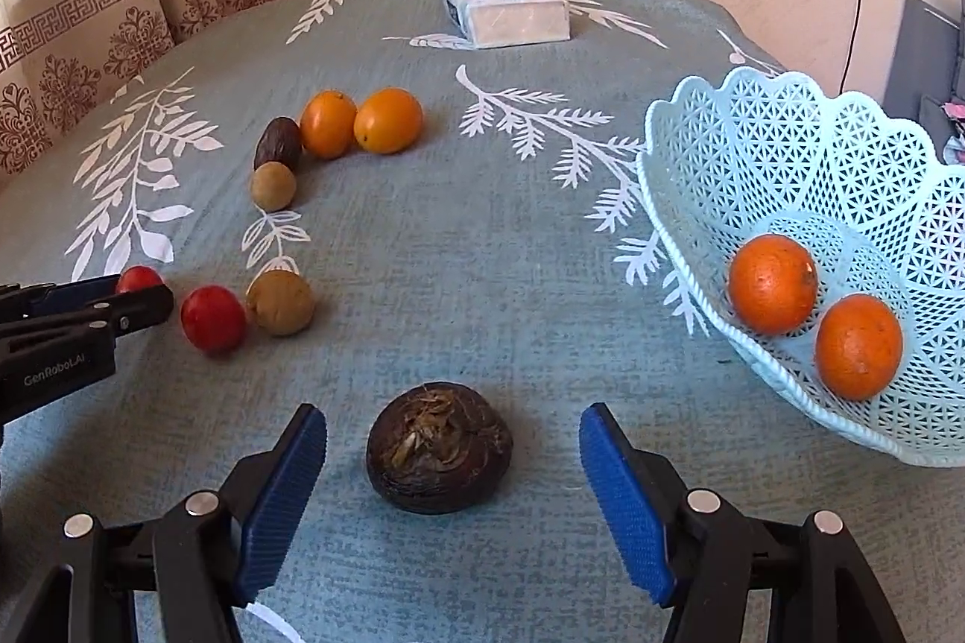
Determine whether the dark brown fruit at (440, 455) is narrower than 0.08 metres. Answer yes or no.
Yes
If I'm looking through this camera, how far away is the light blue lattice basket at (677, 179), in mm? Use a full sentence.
From the viewpoint of this photo, the light blue lattice basket at (677, 179) is 174 millimetres away.
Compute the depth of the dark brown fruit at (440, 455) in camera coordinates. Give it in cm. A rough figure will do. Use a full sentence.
The dark brown fruit at (440, 455) appears at a camera distance of 12 centimetres.
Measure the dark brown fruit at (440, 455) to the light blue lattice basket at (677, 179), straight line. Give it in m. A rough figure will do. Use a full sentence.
In the real scene, the dark brown fruit at (440, 455) and the light blue lattice basket at (677, 179) are separated by 0.15 metres, point to point.
